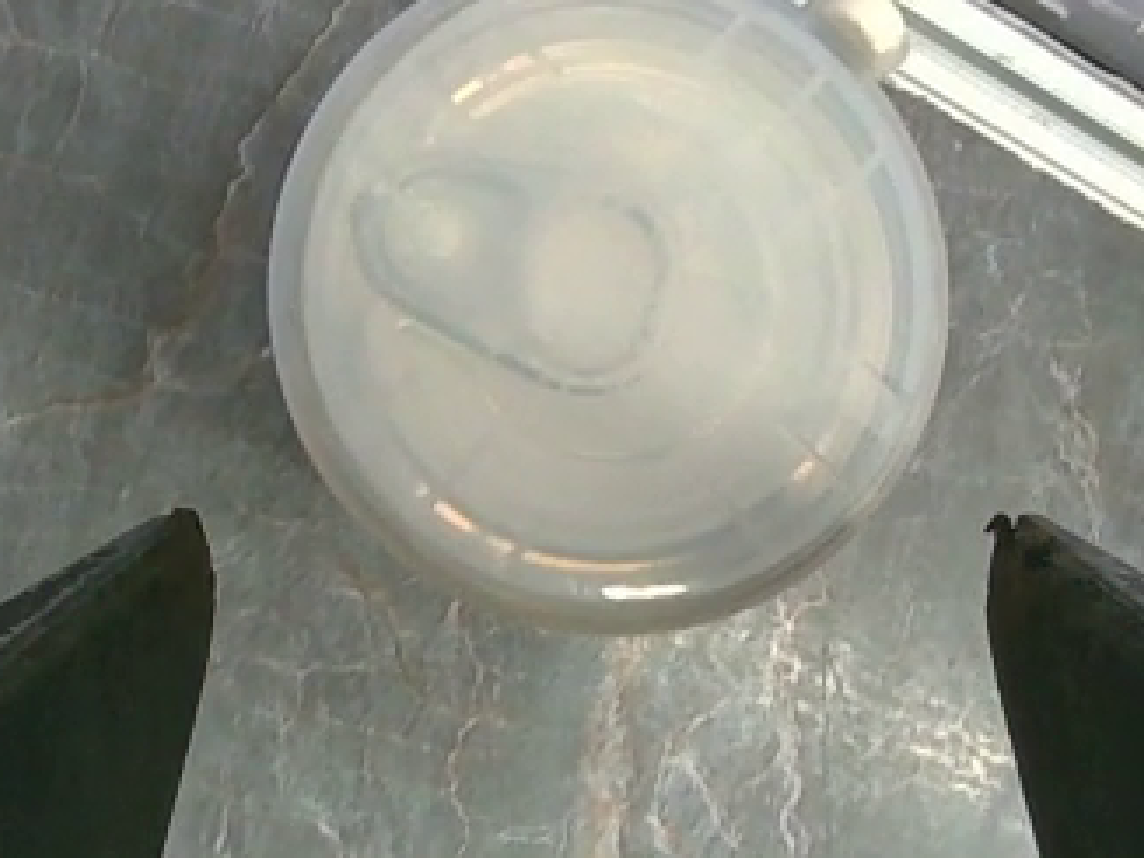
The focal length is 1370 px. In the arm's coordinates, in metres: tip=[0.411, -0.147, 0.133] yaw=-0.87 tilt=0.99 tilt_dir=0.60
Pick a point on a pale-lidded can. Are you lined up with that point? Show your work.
Pale-lidded can: pixel (606, 330)
Where the gripper would land, going straight down: (595, 565)
Error right in the image ≈ -0.003 m
Error up in the image ≈ 0.023 m
Image right, in the arm's axes = (cos(yaw), sin(yaw)) = (cos(-0.87), sin(-0.87)) = (0.645, -0.764)
Image up, in the arm's axes = (-sin(yaw), cos(yaw)) = (0.764, 0.645)
Move = error right × image right + error up × image up = -0.003 × (0.645, -0.764) + 0.023 × (0.764, 0.645) = (0.016, 0.017) m
Goal = tip + move = (0.411, -0.147) + (0.016, 0.017) = (0.427, -0.130) m
Distance to move = √(0.016² + 0.017²) = 0.023 m
Lined up (within 0.02 m)? 0.023 ≥ 0.02, so no
